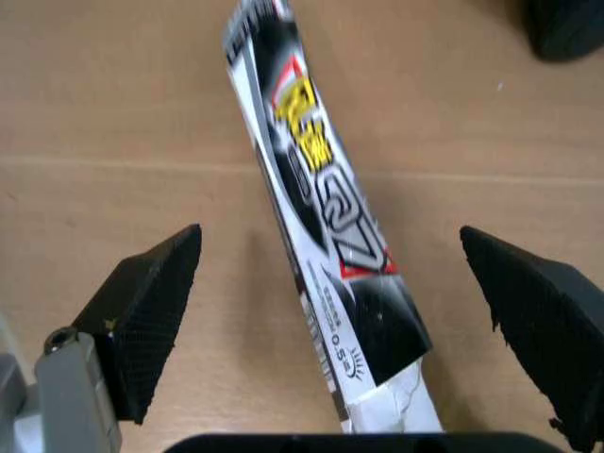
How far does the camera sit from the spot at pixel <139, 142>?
approx. 0.213 m
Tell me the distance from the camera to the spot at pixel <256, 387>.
approx. 0.179 m
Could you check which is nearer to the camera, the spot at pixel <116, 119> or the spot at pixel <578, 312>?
the spot at pixel <578, 312>
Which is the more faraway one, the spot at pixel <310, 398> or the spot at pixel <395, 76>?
the spot at pixel <395, 76>
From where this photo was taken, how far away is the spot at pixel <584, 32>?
approx. 0.203 m
